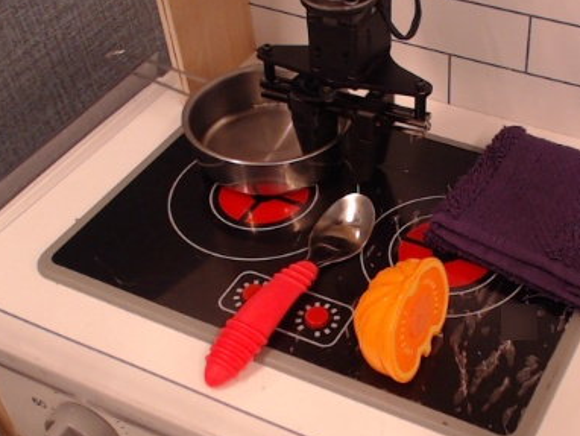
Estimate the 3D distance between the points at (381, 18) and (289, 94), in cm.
6.9
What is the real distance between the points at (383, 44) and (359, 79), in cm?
3.2
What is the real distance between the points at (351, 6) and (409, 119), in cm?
6.9
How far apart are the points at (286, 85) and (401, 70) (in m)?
0.07
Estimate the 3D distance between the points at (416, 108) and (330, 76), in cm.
4.9
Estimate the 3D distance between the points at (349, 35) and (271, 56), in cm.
5.9
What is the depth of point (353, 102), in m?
0.51
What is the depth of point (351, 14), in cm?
46.7
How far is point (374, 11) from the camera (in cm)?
48.8
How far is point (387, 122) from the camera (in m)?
0.51
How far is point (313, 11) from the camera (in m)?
0.47
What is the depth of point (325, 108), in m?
0.52
